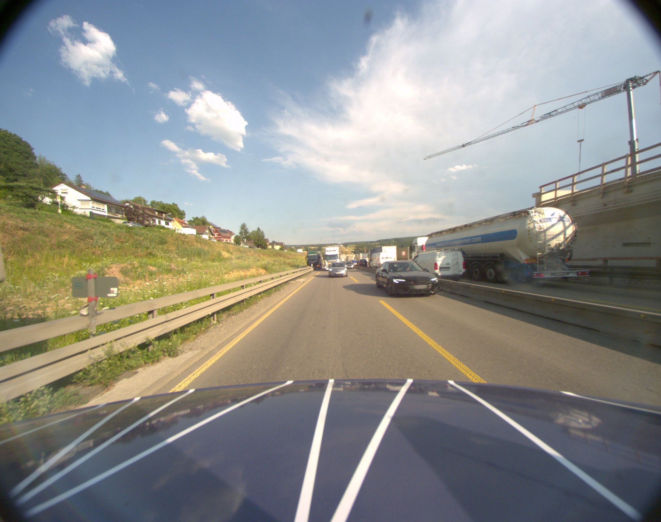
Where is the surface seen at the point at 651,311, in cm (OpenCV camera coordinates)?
(881, 131, 639)

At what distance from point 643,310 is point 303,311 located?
9717mm

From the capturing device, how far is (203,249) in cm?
3754

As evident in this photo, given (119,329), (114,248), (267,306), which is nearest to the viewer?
(119,329)

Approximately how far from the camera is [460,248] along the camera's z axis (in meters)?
16.0

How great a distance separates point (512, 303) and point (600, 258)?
14.2 m

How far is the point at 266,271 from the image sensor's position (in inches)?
1076

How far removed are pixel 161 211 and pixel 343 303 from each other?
8850 cm

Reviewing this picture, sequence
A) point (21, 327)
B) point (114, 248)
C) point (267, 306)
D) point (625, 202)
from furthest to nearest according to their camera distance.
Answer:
1. point (114, 248)
2. point (625, 202)
3. point (267, 306)
4. point (21, 327)

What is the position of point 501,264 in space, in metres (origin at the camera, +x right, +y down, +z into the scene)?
(9.10, 0.07, 12.41)

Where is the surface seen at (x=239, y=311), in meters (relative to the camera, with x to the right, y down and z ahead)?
(-2.99, 1.57, 7.54)

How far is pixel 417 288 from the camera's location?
31.8ft

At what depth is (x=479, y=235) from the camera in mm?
13963

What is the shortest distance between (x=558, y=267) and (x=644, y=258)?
22.2ft

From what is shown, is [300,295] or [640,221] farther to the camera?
[640,221]

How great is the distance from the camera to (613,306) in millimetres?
7064

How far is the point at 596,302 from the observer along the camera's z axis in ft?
25.3

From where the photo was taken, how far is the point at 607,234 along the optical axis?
14103mm

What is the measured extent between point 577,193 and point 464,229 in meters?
9.42

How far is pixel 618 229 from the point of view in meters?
13.5

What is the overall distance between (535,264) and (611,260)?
6.24 m

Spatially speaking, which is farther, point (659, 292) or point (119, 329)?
point (659, 292)

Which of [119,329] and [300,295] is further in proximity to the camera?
[300,295]
